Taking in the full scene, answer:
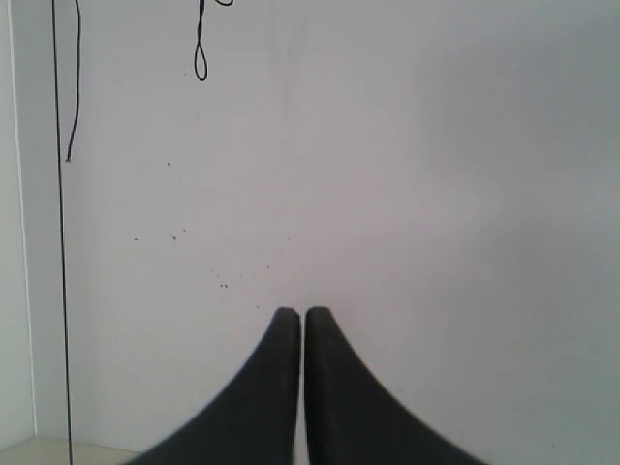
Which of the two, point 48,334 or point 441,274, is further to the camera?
point 48,334

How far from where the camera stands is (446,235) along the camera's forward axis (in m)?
0.574

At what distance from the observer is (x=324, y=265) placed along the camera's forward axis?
24.57 inches

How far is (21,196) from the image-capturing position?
2.536 feet

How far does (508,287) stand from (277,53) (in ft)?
1.326

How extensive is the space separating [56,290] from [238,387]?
0.785 metres

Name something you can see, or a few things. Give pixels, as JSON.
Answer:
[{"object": "string", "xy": [62, 243]}]

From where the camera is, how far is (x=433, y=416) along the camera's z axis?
596mm

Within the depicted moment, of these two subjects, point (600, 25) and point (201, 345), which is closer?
point (600, 25)

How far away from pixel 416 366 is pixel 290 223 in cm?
24.1

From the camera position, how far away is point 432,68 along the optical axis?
0.564m

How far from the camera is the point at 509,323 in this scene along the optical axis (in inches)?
22.09

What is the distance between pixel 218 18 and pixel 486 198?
0.416 meters

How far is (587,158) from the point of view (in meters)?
0.523

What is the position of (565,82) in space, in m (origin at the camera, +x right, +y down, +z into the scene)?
(0.279, -0.142, 0.524)

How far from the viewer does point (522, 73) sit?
53.6cm

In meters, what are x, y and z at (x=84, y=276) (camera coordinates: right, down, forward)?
(-0.346, 0.097, 0.743)
